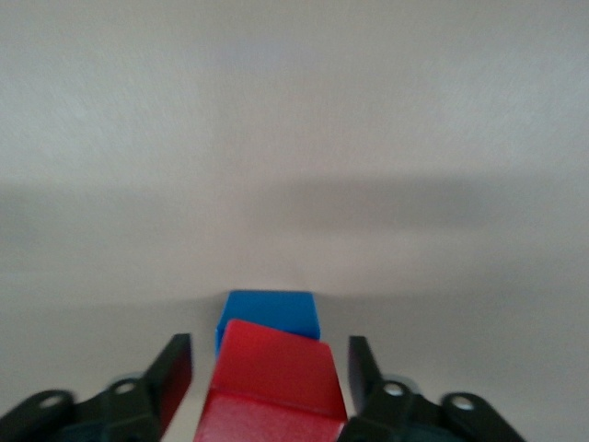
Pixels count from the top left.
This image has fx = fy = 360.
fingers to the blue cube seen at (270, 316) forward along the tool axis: 2.4 centimeters
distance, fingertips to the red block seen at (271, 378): 3.0 centimeters
